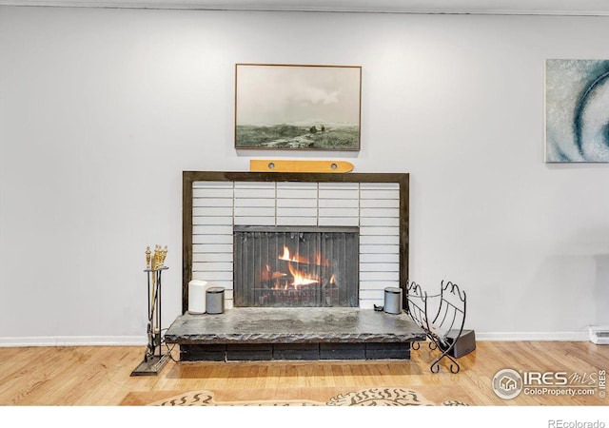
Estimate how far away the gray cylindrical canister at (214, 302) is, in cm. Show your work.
Endpoints: (215, 286), (215, 314)
Physical size ≈ 19.8 cm
Apparent size = 314 - 286 = 28 px
Focal length ≈ 400 px
Depth = focal length × physical size / apparent size = 400 × 19.8 / 28 = 282.9 cm
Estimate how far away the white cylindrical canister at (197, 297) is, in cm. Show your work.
Endpoints: (198, 280), (196, 314)
Physical size ≈ 24.6 cm
Apparent size = √((198 - 196)² + (314 - 280)²) = 34 px
Depth = focal length × physical size / apparent size = 400 × 24.6 / 34 = 289.4 cm
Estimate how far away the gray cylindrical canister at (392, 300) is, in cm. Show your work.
Endpoints: (392, 287), (392, 314)
Physical size ≈ 19.9 cm
Apparent size = 314 - 287 = 27 px
Depth = focal length × physical size / apparent size = 400 × 19.9 / 27 = 294.8 cm
